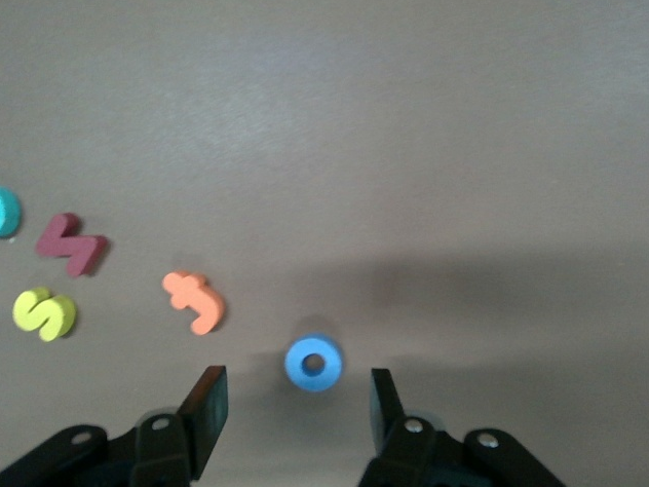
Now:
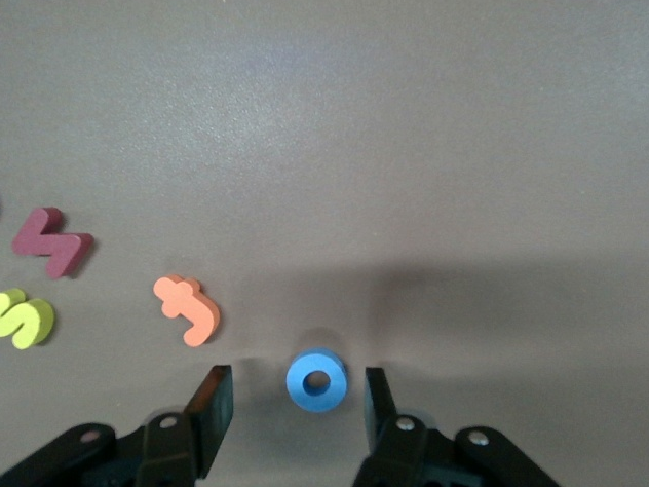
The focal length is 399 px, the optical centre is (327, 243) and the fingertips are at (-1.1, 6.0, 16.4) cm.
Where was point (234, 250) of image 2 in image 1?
[235, 245]
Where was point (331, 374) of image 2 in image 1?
[326, 356]
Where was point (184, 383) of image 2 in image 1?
[191, 370]
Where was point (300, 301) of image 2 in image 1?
[297, 290]
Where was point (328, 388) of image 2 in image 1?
[324, 369]
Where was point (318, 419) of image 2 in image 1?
[316, 398]
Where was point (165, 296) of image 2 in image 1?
[174, 290]
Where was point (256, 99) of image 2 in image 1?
[248, 107]
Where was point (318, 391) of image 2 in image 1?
[316, 372]
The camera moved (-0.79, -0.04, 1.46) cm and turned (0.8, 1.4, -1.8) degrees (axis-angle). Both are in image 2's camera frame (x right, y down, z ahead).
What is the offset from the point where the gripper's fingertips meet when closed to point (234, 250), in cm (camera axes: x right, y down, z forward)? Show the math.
Match in image 1: (235, 245)
Lens distortion: small
Corrected for the turn = (235, 245) rotated by (-0.8, -1.4, 1.8) degrees = (225, 248)
Shift in x = 225 - 234 = -9 px, too small to triangulate
Depth by eye: about 16.7 cm
Right of the camera = (x - centre x) * depth / focal length = (234 - 327) * 16.7 / 399 = -3.9 cm
Down from the camera = (y - centre y) * depth / focal length = (250 - 243) * 16.7 / 399 = 0.3 cm
Offset = (right, down, depth) - fingertips = (-3.9, 0.3, 16.7) - (-1.1, 6.0, 16.4) = (-2.8, -5.7, 0.3) cm
If I closed now, would that point be between the fingertips? no
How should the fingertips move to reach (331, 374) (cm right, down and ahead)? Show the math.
Match in image 1: (326, 356)
Lens distortion: small
Corrected for the turn = (326, 356) rotated by (-0.8, -1.4, 1.8) degrees = (313, 362)
Shift in x = 313 - 331 = -18 px
Pixels from centre = 313 - 327 = -14 px
Depth = (focal length * move right - pixels from centre * move ahead) / shift = (399 * (-0.79) - (-14) * 1.46) / (-18) = (-315.21 - (-20.44)) / (-18) = -294.77 / (-18) = 16.4 cm
Right of the camera = (x - centre x) * depth / focal length = (331 - 327) * 16.4 / 399 = 0.2 cm
Down from the camera = (y - centre y) * depth / focal length = (374 - 243) * 16.4 / 399 = 5.4 cm
Offset = (right, down, depth) - fingertips = (0.2, 5.4, 16.4) - (-1.1, 6.0, 16.4) = (1.3, -0.6, 0.0) cm
If I closed now, would that point be between the fingertips? yes
